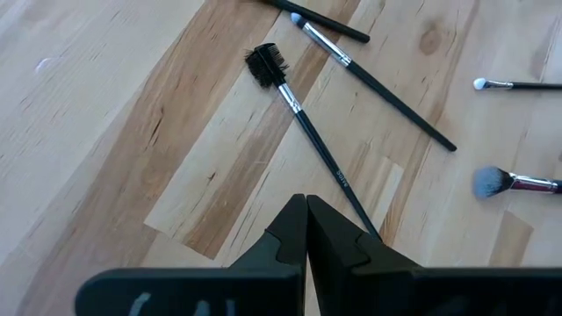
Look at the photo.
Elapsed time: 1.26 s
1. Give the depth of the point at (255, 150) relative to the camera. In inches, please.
6.9
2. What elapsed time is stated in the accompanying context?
1.26 s
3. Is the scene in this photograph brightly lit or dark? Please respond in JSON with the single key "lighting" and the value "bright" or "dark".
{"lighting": "bright"}
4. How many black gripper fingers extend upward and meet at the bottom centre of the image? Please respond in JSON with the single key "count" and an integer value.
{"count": 2}
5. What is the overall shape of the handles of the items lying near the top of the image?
Long, thin and straight
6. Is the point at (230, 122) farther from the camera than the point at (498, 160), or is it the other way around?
point at (498, 160)
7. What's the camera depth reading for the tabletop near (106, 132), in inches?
6.1
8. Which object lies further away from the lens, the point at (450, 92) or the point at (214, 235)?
point at (450, 92)
